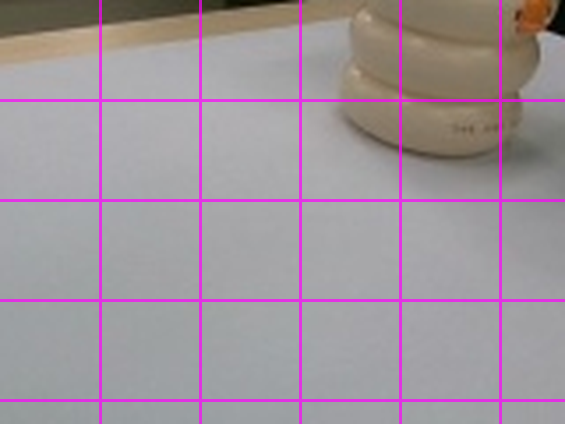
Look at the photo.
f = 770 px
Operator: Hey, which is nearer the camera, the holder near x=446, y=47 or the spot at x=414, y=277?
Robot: the spot at x=414, y=277
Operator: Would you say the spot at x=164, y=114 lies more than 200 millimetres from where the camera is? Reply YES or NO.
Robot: YES
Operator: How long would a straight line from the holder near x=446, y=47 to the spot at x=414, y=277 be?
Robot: 132 millimetres
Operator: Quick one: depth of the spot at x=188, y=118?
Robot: 419 millimetres
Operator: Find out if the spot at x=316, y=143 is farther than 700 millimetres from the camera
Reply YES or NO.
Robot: NO
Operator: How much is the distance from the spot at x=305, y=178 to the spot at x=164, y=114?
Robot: 94 millimetres
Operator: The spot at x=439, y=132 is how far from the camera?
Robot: 408 millimetres
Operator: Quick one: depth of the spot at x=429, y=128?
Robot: 408 millimetres
